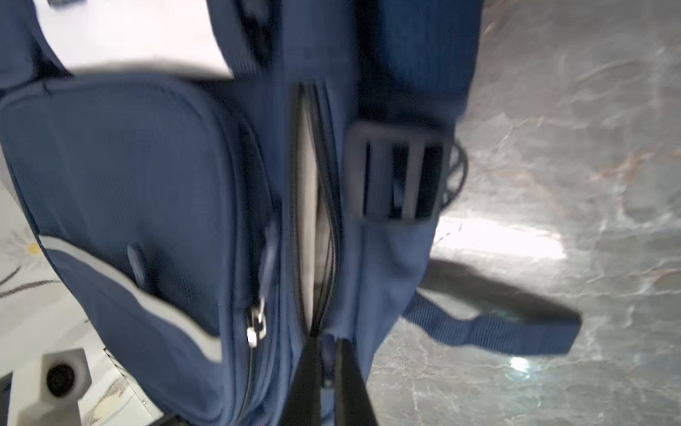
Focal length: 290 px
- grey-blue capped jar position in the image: Not in the image.
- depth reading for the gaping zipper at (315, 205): 9.8 cm.
